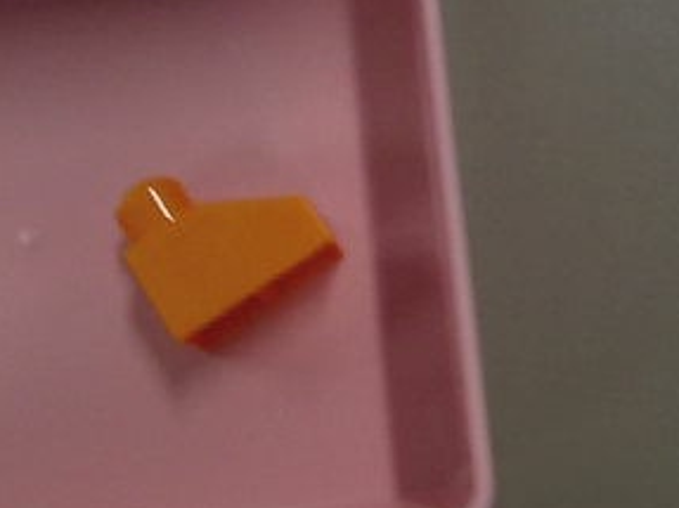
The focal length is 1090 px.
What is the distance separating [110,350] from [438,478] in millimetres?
129

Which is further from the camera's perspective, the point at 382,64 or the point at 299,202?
the point at 382,64

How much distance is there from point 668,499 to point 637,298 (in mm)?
72

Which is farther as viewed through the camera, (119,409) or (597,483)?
(119,409)

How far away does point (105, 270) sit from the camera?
0.418m

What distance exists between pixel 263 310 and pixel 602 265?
124 millimetres

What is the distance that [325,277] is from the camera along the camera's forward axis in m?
0.404

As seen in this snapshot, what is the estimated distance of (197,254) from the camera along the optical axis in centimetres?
37.8

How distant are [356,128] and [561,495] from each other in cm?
15.5

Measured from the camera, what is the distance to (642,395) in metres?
0.380

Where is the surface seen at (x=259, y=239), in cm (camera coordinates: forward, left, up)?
(37.6, 2.7, 0.5)

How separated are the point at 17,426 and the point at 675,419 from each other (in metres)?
0.237

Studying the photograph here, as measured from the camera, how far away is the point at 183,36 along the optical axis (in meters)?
0.432

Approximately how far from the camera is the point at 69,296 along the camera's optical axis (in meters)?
0.419

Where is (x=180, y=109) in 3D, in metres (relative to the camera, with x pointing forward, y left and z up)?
(0.426, 0.059, 0.055)

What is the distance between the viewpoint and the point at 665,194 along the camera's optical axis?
1.285ft

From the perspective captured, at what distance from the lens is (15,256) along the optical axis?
0.425 metres

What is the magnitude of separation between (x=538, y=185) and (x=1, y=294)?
0.666ft

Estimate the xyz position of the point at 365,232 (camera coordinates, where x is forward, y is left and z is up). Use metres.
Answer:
(0.405, -0.010, 0.008)

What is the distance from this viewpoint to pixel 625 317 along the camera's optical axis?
1.266 ft

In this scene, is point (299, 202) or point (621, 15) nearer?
point (299, 202)
